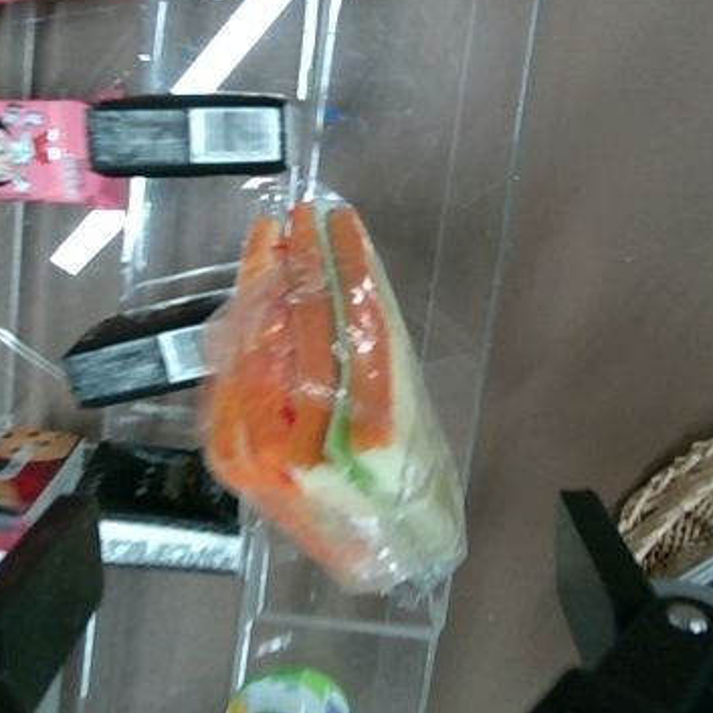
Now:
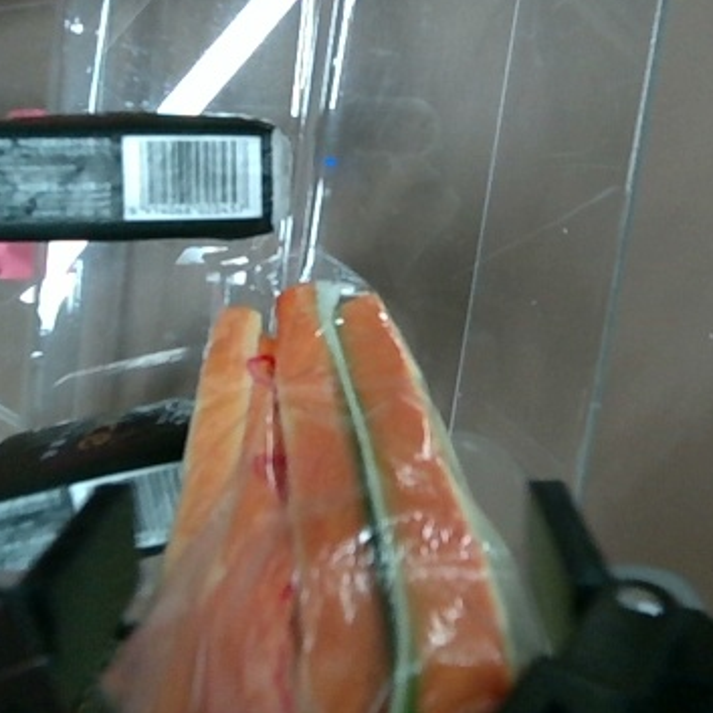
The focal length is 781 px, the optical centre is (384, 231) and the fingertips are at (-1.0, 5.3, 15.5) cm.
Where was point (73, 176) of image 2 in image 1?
[159, 135]
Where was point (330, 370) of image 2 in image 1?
[319, 250]
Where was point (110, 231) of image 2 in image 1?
[181, 170]
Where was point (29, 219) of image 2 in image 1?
[131, 162]
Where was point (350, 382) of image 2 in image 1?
[330, 255]
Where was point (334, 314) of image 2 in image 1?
[325, 219]
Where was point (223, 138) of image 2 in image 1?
[254, 109]
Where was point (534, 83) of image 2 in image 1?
[451, 75]
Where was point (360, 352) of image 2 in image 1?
[339, 239]
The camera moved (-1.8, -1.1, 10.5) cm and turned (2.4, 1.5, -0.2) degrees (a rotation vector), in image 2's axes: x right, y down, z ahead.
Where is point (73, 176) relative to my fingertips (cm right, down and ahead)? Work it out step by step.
In image 1: (159, 135)
Lens distortion: small
Without the rotation = (159, 135) rotated by (-2.4, -1.5, 0.2) degrees = (138, 167)
Disparity in x = 138 − 73 = 65 px
Pixels from centre = 138 − 384 = -246 px
Depth = (focal length × move right − pixels from centre × move ahead) / disparity = (781 × (-1.8) − (-246) × 10.5) / 65 = (-1405.8 − (-2583)) / 65 = 1177.2 / 65 = 18.1 cm
Right of the camera = (x − centre x) × depth / focal length = (73 − 384) × 18.1 / 781 = -7.2 cm
Down from the camera = (y − centre y) × depth / focal length = (176 − 231) × 18.1 / 781 = -1.3 cm
Offset = (right, down, depth) − fingertips = (-7.2, -1.3, 18.1) − (-1.0, 5.3, 15.5) = (-6.2, -6.6, 2.6) cm
Between the fingers? no
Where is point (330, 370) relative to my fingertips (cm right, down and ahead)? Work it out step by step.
In image 1: (319, 250)
Lens distortion: small
Without the rotation = (319, 250) rotated by (-2.4, -1.5, 0.2) degrees = (298, 283)
Disparity in y = 283 − 370 = -87 px
Pixels from centre = 283 − 231 = 52 px
Depth = (focal length × move down − pixels from centre × move ahead) / disparity = (781 × (-1.1) − 52 × 10.5) / (-87) = (-859.1 − 546) / (-87) = -1405.1 / (-87) = 16.2 cm
Right of the camera = (x − centre x) × depth / focal length = (330 − 384) × 16.2 / 781 = -1.1 cm
Down from the camera = (y − centre y) × depth / focal length = (370 − 231) × 16.2 / 781 = 2.9 cm
Offset = (right, down, depth) − fingertips = (-1.1, 2.9, 16.2) − (-1.0, 5.3, 15.5) = (-0.1, -2.4, 0.7) cm
Between the fingers? no
